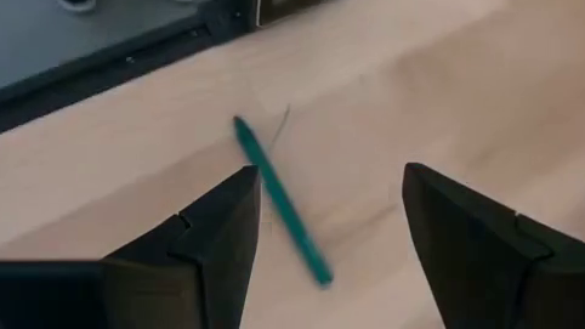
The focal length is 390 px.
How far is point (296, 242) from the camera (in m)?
0.179
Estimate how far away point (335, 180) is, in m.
0.190
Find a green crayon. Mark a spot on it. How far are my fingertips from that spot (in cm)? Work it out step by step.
Where the fingertips would meet: pixel (331, 178), depth ≈ 10.9 cm
Green crayon: pixel (282, 203), depth ≈ 18.1 cm
Ahead = object depth − fingertip depth = 18.1 − 10.9 = 7.2 cm
Right of the fingertips ≈ -1.5 cm
Down from the fingertips ≈ 2.4 cm
Distance = √(ahead² + right² + down²) = √(7.2² + (-1.5)² + 2.4²) = 7.7 cm
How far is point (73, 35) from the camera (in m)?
0.994
